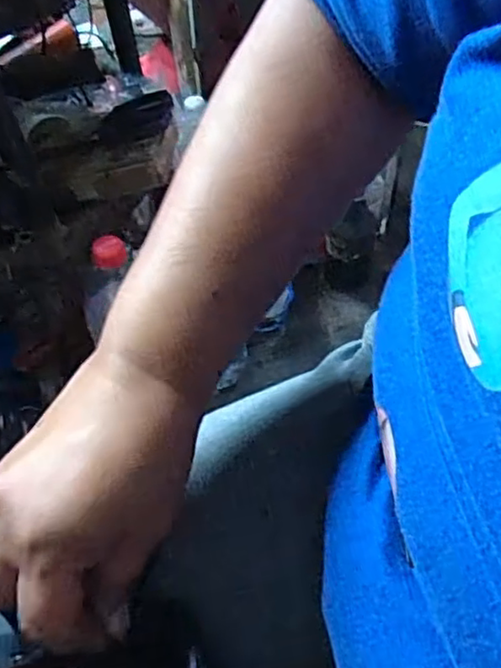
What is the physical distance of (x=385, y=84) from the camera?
251 millimetres

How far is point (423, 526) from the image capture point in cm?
20.3

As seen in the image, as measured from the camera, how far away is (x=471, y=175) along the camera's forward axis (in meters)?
0.165

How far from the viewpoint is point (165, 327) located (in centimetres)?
26.7

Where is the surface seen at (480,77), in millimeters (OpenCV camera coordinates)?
(64, -72, 174)

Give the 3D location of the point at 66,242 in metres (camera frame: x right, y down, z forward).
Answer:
(-0.188, -0.097, 0.651)

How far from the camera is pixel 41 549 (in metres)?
0.244

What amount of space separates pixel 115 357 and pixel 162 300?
31 millimetres

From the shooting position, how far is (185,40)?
1056 millimetres

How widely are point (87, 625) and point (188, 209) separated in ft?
0.588

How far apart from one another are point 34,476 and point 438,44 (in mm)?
225

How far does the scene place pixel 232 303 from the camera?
0.276 meters

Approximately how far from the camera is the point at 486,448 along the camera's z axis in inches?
6.42

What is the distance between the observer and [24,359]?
83.2cm

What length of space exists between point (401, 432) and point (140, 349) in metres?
0.111

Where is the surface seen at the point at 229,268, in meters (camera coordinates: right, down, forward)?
(-0.009, -0.029, 0.268)
